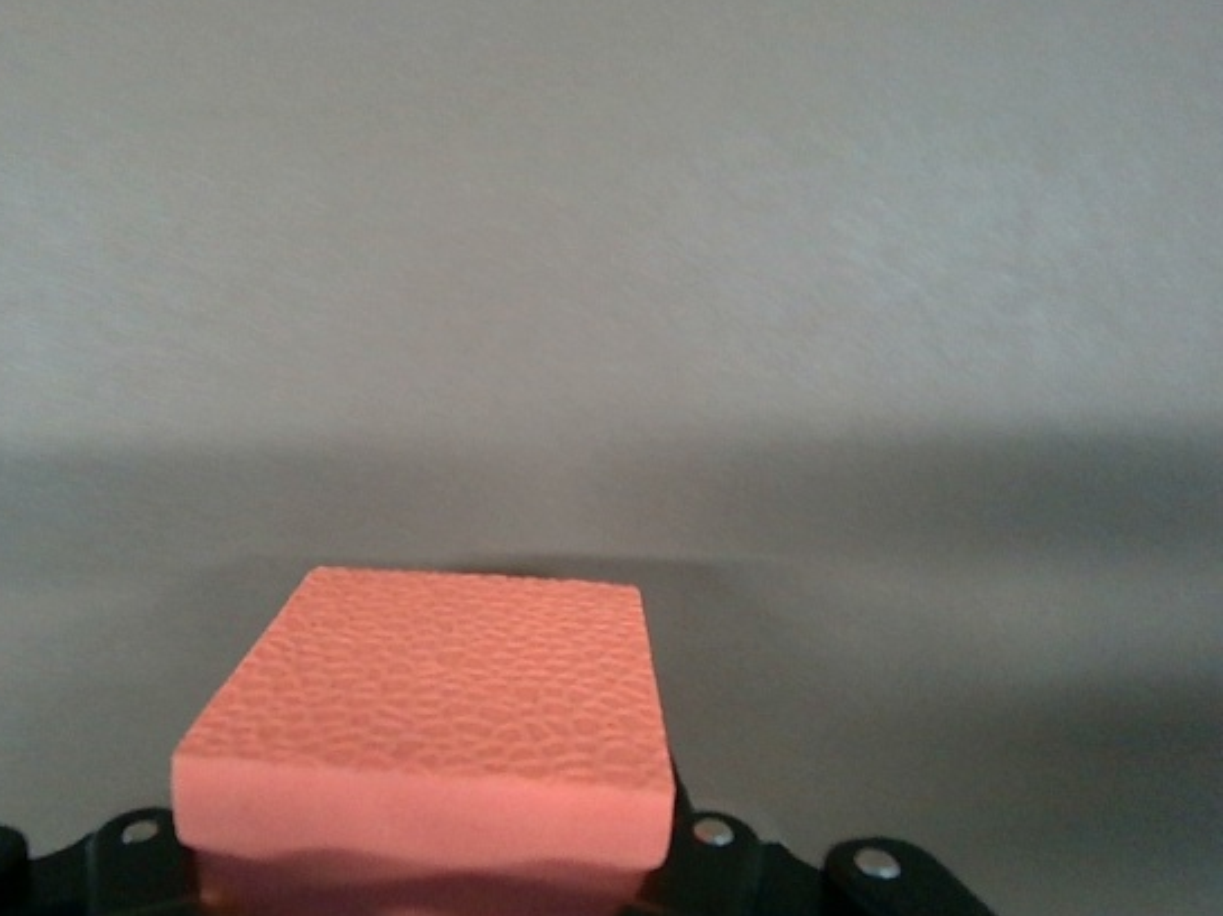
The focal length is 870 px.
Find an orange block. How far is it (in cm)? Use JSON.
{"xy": [433, 722], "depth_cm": 11.5}
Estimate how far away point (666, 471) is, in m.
0.197
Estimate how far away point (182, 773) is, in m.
0.106
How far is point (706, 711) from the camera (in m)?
0.202
